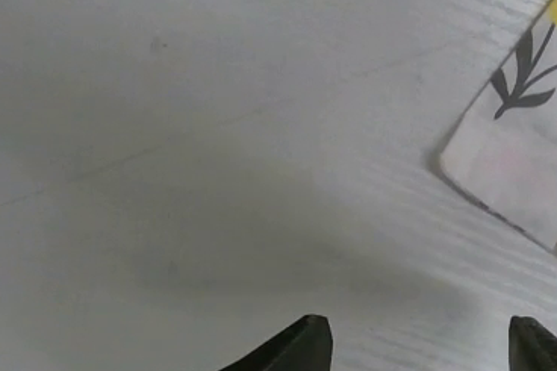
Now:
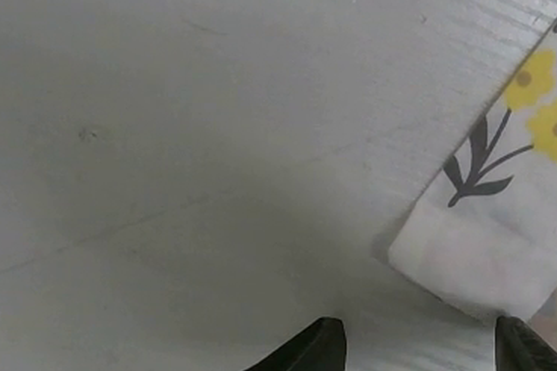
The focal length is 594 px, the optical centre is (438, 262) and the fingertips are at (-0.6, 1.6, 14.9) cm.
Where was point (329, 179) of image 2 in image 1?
[383, 92]
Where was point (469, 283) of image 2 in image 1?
[513, 193]
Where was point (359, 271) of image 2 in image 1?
[408, 184]
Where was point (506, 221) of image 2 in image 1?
[547, 133]
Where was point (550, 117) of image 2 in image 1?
out of view
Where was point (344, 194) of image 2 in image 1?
[397, 106]
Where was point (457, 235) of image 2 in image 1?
[503, 147]
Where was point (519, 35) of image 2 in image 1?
out of view
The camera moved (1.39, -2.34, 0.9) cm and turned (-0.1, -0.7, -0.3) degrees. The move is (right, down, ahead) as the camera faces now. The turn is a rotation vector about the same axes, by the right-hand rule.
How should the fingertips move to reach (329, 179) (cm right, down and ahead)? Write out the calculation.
Same point in image 1: (383, 92)
Lens distortion: small
With the camera's turn undone = (383, 92) rotated by (0.1, 0.7, 0.3) degrees = (391, 91)
Parallax in y = 91 − 179 = -88 px
Pixels from centre = 91 − 262 = -171 px
Depth = (focal length × move down − pixels from centre × move ahead) / parallax = (594 × (-2.34) − (-171) × 0.9) / (-88) = (-1389.96 − (-153.9)) / (-88) = -1236.06 / (-88) = 14.0 cm
Right of the camera = (x − centre x) × depth / focal length = (329 − 438) × 14.0 / 594 = -2.6 cm
Down from the camera = (y − centre y) × depth / focal length = (179 − 262) × 14.0 / 594 = -2.0 cm
From the fingertips = (right, down, depth) − fingertips = (-2.6, -2.0, 14.0) − (-0.6, 1.6, 14.9) = (-2.0, -3.6, -0.9) cm
Between the fingers? no
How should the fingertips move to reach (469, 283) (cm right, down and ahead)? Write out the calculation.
Same point in image 1: (513, 193)
Lens distortion: small
With the camera's turn undone = (513, 193) rotated by (0.1, 0.7, 0.3) degrees = (521, 192)
Parallax in y = 192 − 283 = -91 px
Pixels from centre = 192 − 262 = -70 px
Depth = (focal length × move down − pixels from centre × move ahead) / parallax = (594 × (-2.34) − (-70) × 0.9) / (-91) = (-1389.96 − (-63)) / (-91) = -1326.96 / (-91) = 14.6 cm
Right of the camera = (x − centre x) × depth / focal length = (469 − 438) × 14.6 / 594 = 0.8 cm
Down from the camera = (y − centre y) × depth / focal length = (283 − 262) × 14.6 / 594 = 0.5 cm
From the fingertips = (right, down, depth) − fingertips = (0.8, 0.5, 14.6) − (-0.6, 1.6, 14.9) = (1.4, -1.1, -0.3) cm
Between the fingers? maybe
